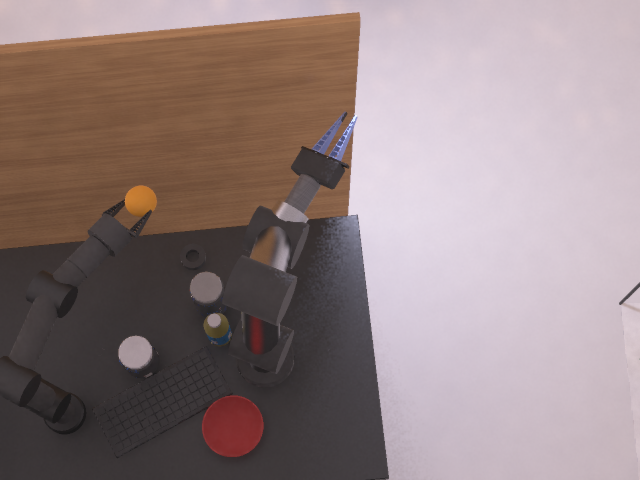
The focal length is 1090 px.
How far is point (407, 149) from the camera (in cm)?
348.1
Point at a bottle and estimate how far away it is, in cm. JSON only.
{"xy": [217, 329], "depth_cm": 246.7}
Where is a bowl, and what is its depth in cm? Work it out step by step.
Pixel: (232, 426)
Edges: (211, 448), (254, 405)
Apparent size = √((254 - 211)² + (448 - 405)²) = 61 px
Actual size ≈ 13.8 cm
Depth = focal length · actual size / apparent size = 1090 · 13.8 / 61 = 246.6 cm
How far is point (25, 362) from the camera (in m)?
2.110
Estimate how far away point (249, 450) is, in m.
2.467
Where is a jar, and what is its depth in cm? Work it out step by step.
Pixel: (138, 356)
Edges: (125, 369), (151, 343)
Apparent size = √((151 - 125)² + (369 - 343)²) = 37 px
Actual size ≈ 8.2 cm
Depth = focal length · actual size / apparent size = 1090 · 8.2 / 37 = 241.6 cm
